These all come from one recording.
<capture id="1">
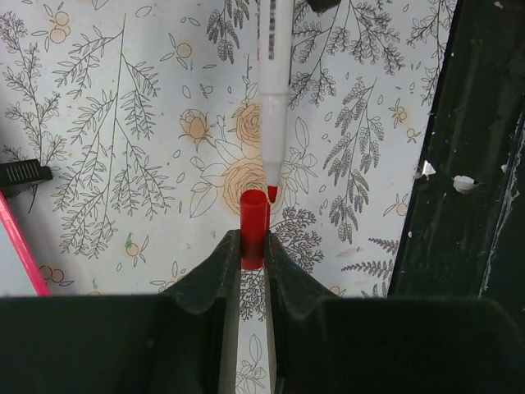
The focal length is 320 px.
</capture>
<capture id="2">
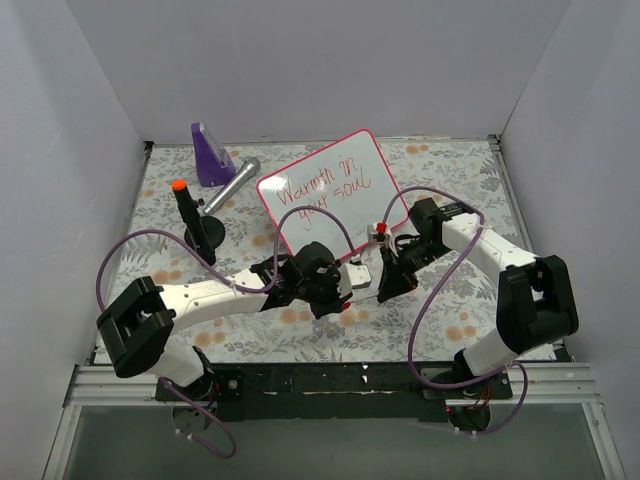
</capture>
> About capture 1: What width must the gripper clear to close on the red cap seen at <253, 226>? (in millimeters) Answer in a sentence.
The width of the red cap seen at <253, 226> is 11 mm.
